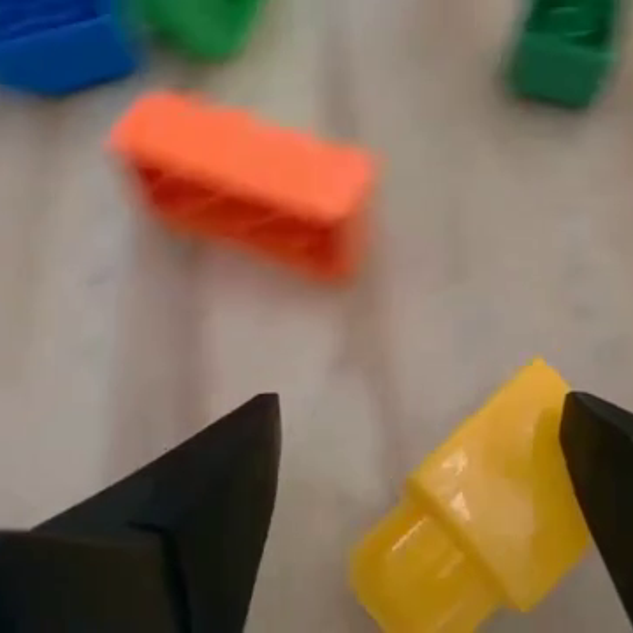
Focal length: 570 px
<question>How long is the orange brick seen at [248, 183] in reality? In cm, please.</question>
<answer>I'd say 6.0 centimetres.</answer>
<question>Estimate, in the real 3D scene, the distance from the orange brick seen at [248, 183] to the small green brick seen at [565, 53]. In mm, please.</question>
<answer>It's about 98 millimetres.</answer>
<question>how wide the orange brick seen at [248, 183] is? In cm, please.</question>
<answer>I'd put it at 3.0 centimetres.</answer>
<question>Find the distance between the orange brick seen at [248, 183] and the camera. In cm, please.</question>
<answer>The depth is 12.4 centimetres.</answer>
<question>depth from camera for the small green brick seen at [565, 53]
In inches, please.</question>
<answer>Somewhere near 6.2 inches.</answer>
